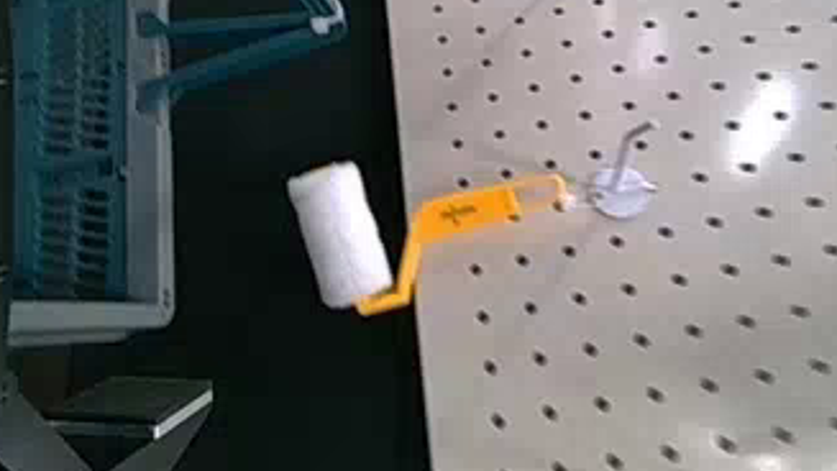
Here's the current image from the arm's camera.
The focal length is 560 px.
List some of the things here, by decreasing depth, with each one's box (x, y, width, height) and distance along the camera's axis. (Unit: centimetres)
white pegboard hook: [591, 120, 69, 98]; 33.8 cm
yellow paint roller: [287, 164, 286, 151]; 31.7 cm

